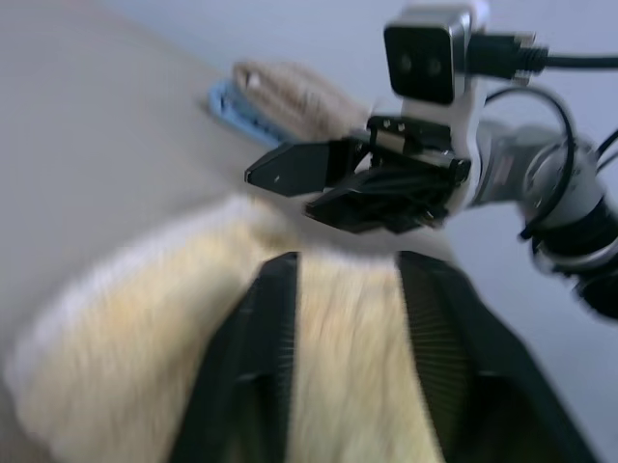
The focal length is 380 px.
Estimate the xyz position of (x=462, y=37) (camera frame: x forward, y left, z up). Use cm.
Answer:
(17.4, -7.0, 9.1)

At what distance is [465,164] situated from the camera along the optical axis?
203 mm

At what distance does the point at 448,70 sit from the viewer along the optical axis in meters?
0.186

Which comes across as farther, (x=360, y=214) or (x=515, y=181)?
(x=515, y=181)

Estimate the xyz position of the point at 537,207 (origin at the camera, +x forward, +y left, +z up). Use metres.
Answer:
(0.270, -0.163, 0.019)

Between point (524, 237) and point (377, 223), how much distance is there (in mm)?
162

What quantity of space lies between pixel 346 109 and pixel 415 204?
199 mm

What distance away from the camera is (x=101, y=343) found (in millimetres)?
102

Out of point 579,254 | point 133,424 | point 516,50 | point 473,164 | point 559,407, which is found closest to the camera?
point 559,407

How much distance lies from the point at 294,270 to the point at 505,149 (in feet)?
0.682

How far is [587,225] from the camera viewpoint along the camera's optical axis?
26.7 cm

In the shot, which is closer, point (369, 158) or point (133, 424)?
point (133, 424)

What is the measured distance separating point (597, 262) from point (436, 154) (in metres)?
0.171

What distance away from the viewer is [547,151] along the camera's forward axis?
0.252 metres

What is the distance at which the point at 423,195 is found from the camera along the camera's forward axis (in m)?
0.206

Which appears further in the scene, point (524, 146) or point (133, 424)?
point (524, 146)

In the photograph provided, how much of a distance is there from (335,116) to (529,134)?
0.561 ft

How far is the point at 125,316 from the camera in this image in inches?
4.25

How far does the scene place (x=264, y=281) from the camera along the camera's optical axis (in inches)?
3.25

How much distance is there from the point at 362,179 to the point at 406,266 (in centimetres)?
9.7

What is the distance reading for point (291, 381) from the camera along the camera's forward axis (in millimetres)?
74

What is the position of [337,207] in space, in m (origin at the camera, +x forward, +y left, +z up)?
(0.191, -0.014, 0.013)

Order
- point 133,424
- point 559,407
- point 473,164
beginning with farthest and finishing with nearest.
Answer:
point 473,164 → point 133,424 → point 559,407
